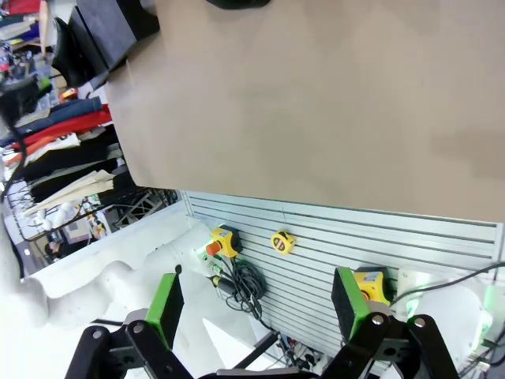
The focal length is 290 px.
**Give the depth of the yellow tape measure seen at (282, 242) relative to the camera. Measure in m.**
0.712 m

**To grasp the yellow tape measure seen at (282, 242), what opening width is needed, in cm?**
5.9 cm

